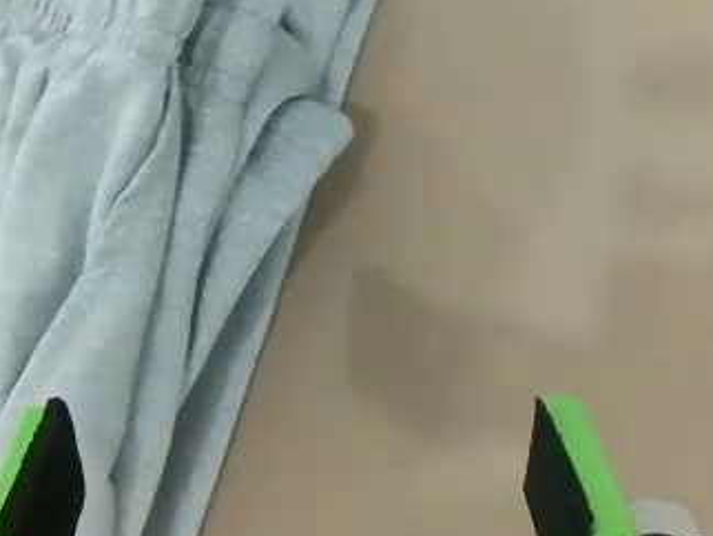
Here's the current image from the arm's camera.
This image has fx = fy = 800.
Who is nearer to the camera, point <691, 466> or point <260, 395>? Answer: point <691, 466>
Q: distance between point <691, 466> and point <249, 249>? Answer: 156mm
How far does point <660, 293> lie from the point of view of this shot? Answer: 228mm
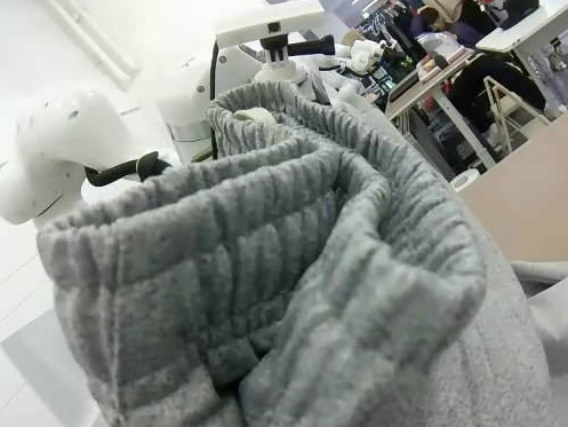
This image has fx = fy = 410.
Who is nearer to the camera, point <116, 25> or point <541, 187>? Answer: point <541, 187>
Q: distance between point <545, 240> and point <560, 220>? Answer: 34mm
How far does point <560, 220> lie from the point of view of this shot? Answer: 396mm
